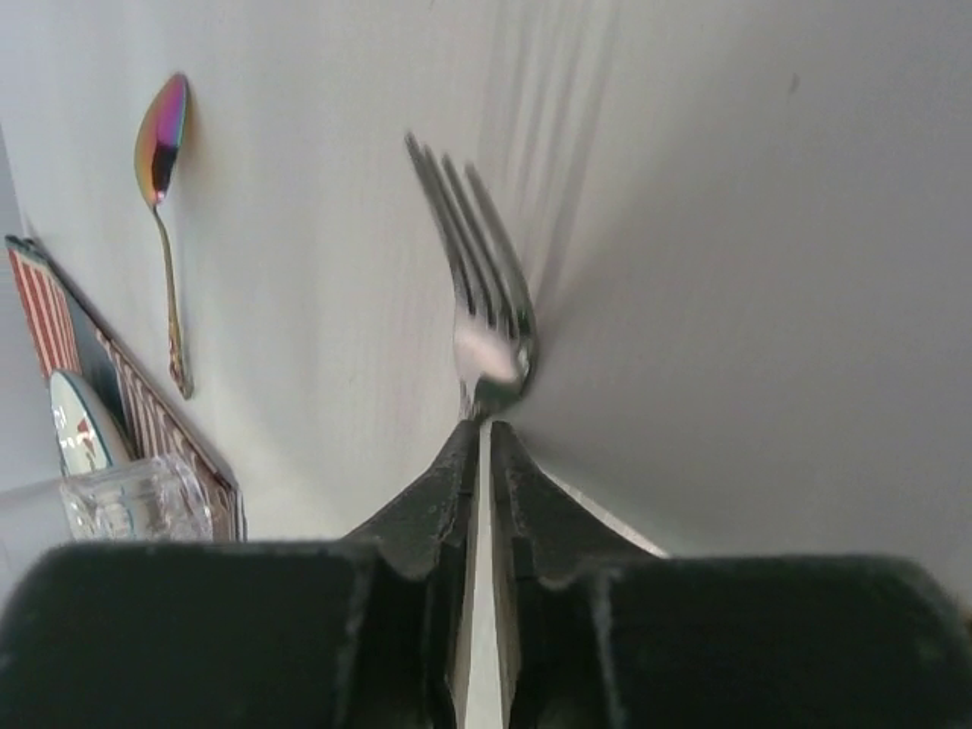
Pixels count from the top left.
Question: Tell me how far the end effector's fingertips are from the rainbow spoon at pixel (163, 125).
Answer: 7.4 in

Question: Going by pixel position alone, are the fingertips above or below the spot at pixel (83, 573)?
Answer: above

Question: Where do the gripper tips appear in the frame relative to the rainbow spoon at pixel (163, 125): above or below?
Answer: below

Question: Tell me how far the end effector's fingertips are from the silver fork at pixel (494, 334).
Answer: 1.0 in

